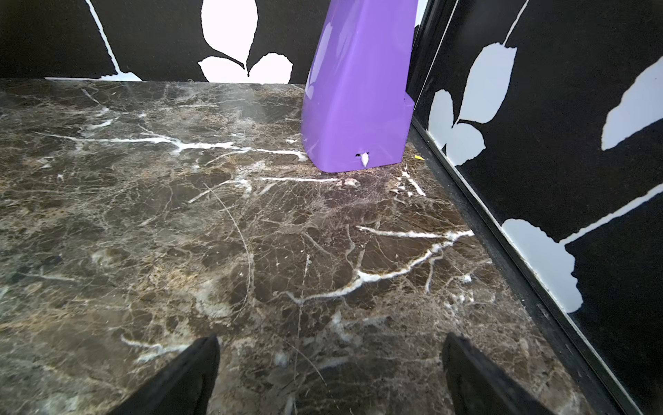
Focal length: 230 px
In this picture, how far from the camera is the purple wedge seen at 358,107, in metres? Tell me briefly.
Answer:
Looking through the camera, the purple wedge seen at 358,107 is about 0.205 metres away.
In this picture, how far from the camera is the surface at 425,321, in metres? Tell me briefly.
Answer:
Looking through the camera, the surface at 425,321 is about 0.171 metres away.
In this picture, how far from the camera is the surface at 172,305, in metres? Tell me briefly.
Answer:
Looking through the camera, the surface at 172,305 is about 0.156 metres away.
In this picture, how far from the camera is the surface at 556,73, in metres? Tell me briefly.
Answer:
Looking through the camera, the surface at 556,73 is about 0.237 metres away.
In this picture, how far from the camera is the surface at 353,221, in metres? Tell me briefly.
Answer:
Looking through the camera, the surface at 353,221 is about 0.218 metres away.
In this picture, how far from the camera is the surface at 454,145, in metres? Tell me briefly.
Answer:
Looking through the camera, the surface at 454,145 is about 0.360 metres away.
